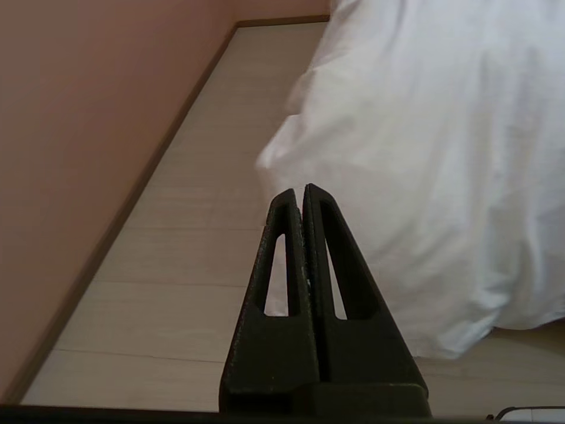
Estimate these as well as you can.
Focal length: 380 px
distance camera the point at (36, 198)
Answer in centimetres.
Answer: 79.2
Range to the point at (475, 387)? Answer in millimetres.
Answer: 698
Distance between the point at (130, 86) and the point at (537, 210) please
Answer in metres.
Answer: 1.133
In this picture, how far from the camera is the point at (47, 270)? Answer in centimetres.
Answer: 82.1
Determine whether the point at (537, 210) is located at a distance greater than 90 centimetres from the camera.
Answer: no
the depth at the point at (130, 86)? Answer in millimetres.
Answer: 1186
